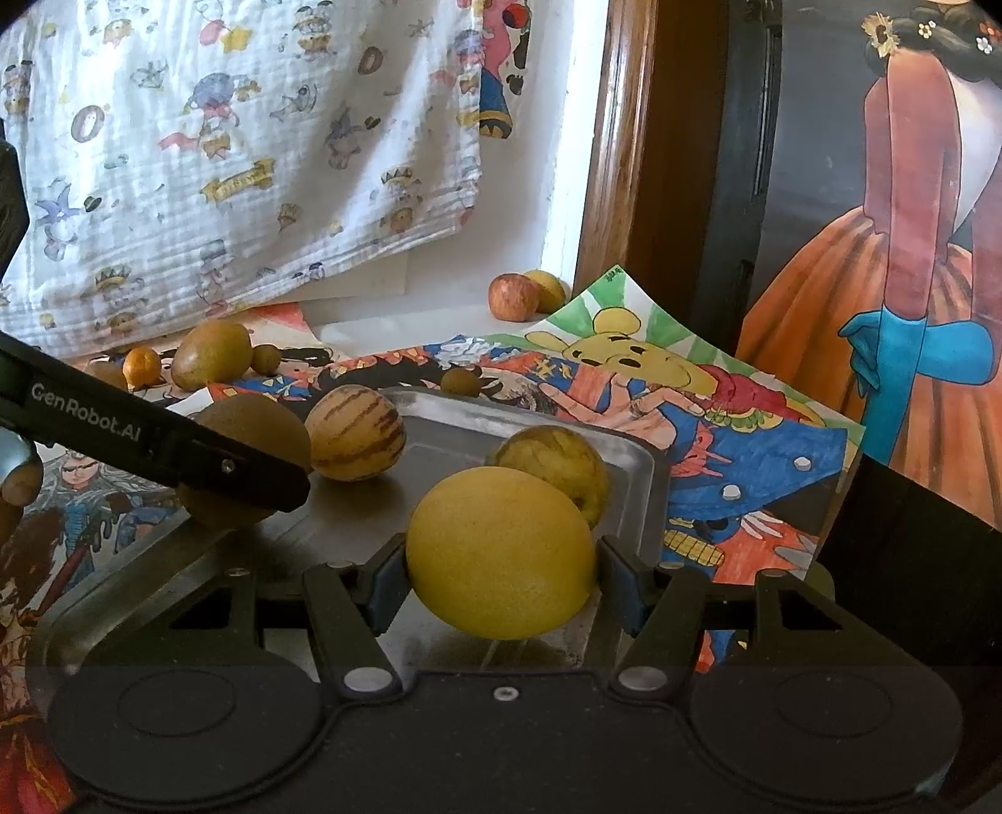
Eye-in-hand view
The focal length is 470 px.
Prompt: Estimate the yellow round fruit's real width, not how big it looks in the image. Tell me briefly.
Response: Roughly 5.1 centimetres.

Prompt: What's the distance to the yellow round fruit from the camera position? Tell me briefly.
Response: Close to 11.4 centimetres.

